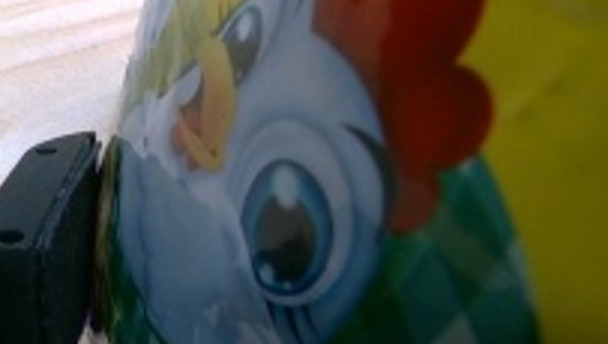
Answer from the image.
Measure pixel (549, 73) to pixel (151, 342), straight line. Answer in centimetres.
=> Around 5.1 centimetres, point to point.
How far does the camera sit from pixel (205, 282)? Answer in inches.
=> About 2.6 inches from the camera.
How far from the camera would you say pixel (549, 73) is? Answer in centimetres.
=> Roughly 4.7 centimetres.
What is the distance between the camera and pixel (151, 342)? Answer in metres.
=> 0.074 metres from the camera.
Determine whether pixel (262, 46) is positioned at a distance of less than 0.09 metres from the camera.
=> Yep.
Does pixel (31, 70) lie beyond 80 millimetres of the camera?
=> Yep.
